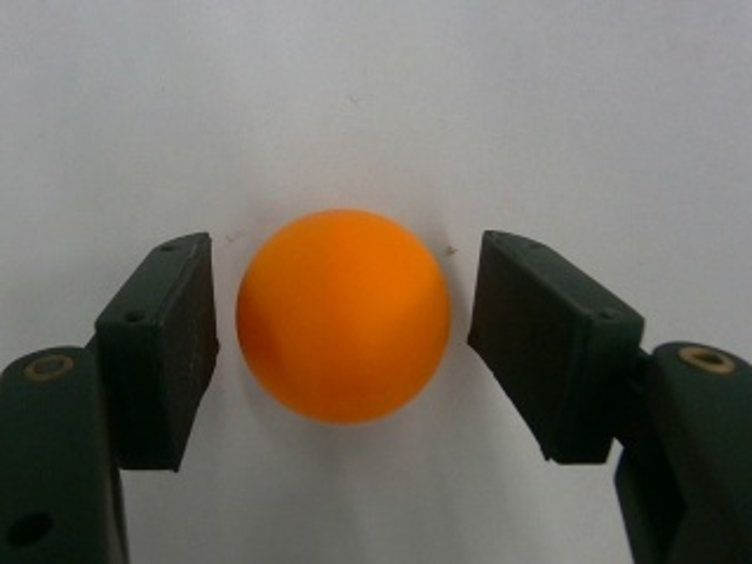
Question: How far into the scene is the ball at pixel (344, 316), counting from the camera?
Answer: 3.2 in.

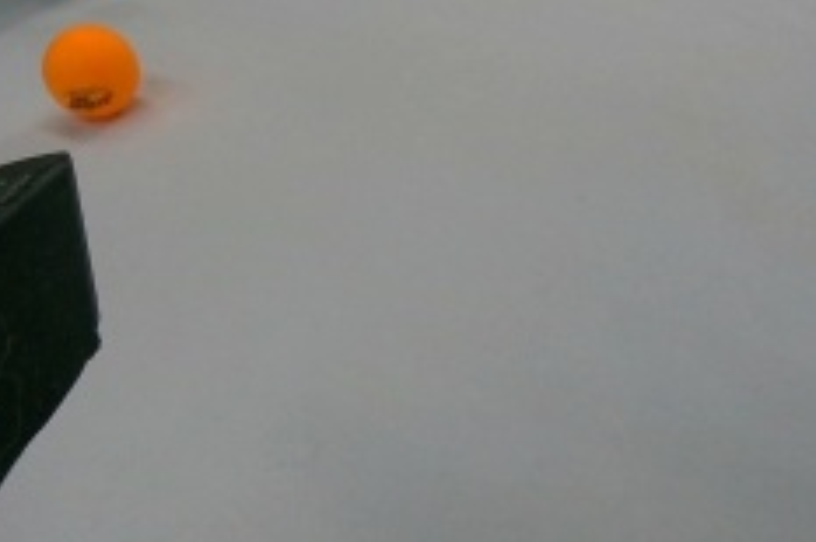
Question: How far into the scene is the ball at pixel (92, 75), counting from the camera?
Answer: 12.7 in.

